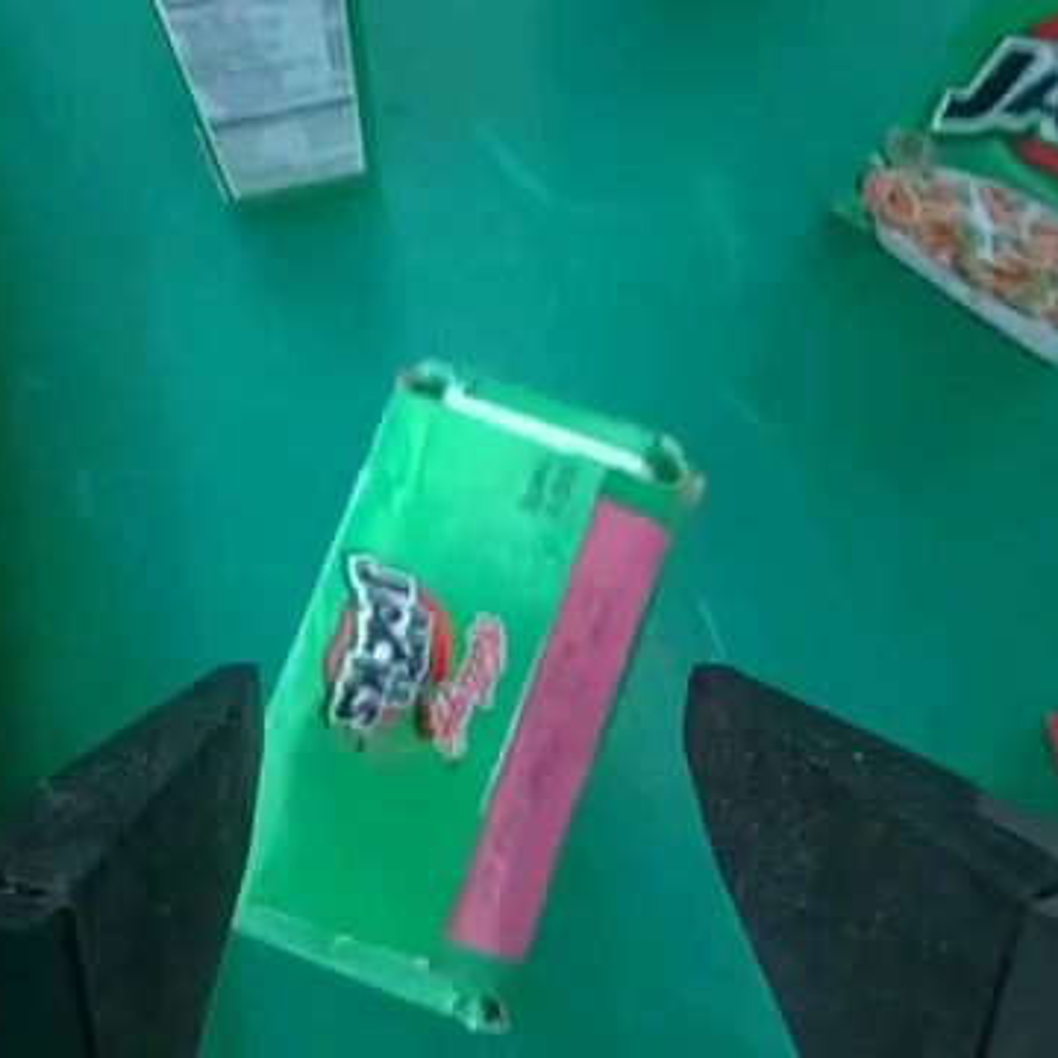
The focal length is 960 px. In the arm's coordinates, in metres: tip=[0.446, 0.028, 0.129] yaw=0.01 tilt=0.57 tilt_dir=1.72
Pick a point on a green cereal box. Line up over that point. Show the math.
Green cereal box: at (456, 662)
Going straight down, the gripper lands at: (478, 708)
Error right in the image ≈ -0.003 m
Error up in the image ≈ 0.005 m
Image right, in the arm's axes = (cos(yaw), sin(yaw)) = (cos(0.01), sin(0.01)) = (1.000, 0.010)
Image up, in the arm's axes = (-sin(yaw), cos(yaw)) = (-0.010, 1.000)
Move = error right · image right + error up · image up = -0.003 · (1.000, 0.010) + 0.005 · (-0.010, 1.000) = (-0.003, 0.005) m
Goal = tip + move = (0.446, 0.028) + (-0.003, 0.005) = (0.443, 0.033) m
Length of the move = √((-0.003)² + 0.005²) = 0.006 m
Lined up already (within 0.02 m)? 0.006 < 0.02, so yes
